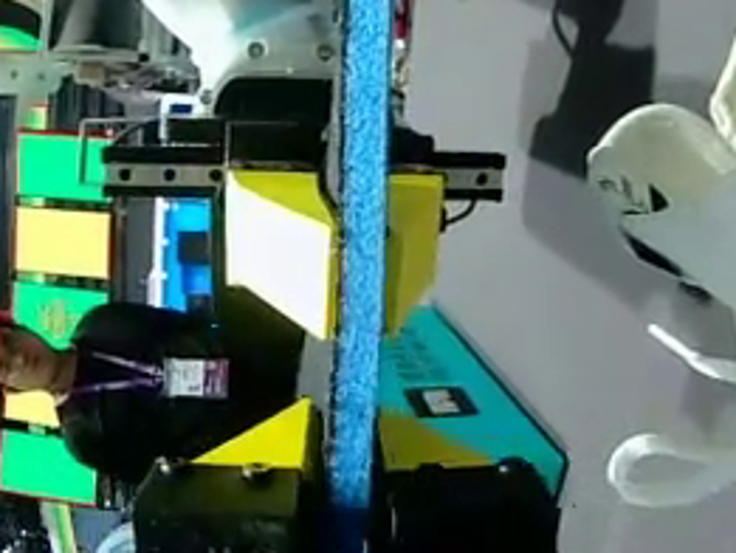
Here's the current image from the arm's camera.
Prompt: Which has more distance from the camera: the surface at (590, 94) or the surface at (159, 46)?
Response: the surface at (159, 46)

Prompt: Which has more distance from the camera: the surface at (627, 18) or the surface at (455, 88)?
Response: the surface at (455, 88)

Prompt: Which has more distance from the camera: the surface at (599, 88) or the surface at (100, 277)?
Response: the surface at (100, 277)

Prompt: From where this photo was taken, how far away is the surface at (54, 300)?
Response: approx. 6436 millimetres

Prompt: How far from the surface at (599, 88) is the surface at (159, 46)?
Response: approx. 2043 millimetres

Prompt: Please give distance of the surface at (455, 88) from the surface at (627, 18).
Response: approx. 368 millimetres

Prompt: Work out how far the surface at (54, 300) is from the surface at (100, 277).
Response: approx. 672 millimetres

